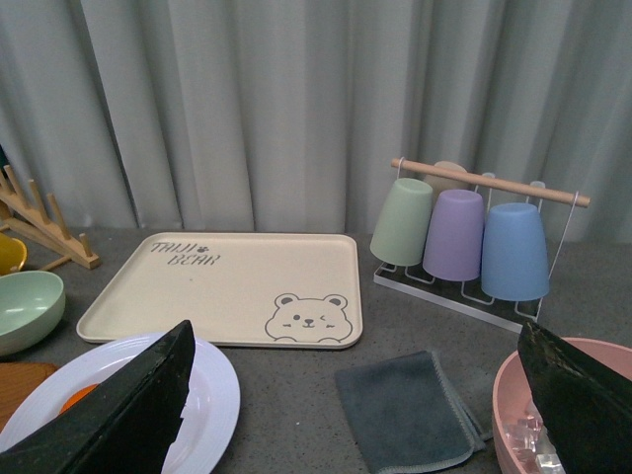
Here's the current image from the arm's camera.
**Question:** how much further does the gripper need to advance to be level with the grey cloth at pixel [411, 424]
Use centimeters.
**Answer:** 17.3

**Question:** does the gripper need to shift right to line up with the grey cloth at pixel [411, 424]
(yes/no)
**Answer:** yes

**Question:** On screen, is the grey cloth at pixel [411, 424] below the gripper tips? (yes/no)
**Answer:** yes

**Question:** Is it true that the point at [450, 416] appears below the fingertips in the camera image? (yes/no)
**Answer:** yes

